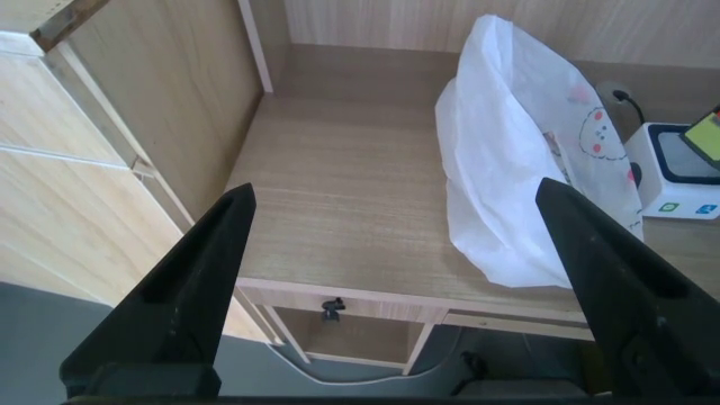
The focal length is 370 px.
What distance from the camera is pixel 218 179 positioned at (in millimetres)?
521

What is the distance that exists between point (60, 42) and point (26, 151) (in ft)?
0.577

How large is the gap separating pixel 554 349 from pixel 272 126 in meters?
0.936

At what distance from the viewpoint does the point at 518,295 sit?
1.310ft

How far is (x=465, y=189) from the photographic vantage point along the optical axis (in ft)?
1.324

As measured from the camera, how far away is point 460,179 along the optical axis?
414 millimetres

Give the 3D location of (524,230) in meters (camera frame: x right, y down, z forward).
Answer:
(0.167, 0.021, 0.373)

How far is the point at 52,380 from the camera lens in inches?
39.81

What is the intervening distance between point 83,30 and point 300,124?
11.43 inches

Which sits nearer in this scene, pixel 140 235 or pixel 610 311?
pixel 610 311

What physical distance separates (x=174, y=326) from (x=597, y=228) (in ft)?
0.361

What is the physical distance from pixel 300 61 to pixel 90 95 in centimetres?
37.8

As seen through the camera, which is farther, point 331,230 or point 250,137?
point 250,137

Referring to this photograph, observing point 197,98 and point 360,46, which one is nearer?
point 197,98

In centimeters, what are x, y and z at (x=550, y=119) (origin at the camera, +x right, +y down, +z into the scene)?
(26.4, -12.2, 50.9)

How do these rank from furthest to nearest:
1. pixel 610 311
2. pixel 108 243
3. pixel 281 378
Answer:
1. pixel 281 378
2. pixel 108 243
3. pixel 610 311

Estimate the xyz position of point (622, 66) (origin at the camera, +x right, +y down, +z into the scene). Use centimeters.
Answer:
(43.9, -23.6, 61.5)

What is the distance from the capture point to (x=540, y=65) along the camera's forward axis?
0.480 m

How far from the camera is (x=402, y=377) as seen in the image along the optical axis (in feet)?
3.180

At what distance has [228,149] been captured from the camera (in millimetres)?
531

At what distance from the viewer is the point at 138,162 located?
376mm

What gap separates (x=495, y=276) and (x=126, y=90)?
15.62 inches

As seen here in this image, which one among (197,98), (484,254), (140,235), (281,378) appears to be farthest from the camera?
(281,378)
